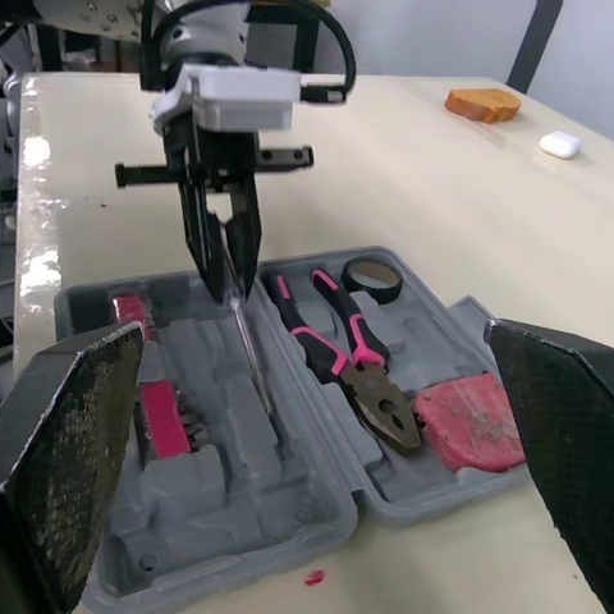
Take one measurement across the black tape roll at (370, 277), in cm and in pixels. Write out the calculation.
Real size ≈ 4.3 cm
Opposite edges: (344, 267), (400, 290)
Apparent size = sqrt((400 - 344)^2 + (290 - 267)^2) = 61 px
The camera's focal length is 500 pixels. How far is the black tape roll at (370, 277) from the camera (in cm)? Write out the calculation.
Depth = focal length * real size / apparent size = 500 * 4.3 / 61 = 35.2 cm
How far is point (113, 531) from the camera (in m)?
0.216
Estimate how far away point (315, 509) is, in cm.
23.0
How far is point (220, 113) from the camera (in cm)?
21.8
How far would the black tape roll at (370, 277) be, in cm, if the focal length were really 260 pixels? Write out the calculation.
Depth = focal length * real size / apparent size = 260 * 4.3 / 61 = 18.3 cm
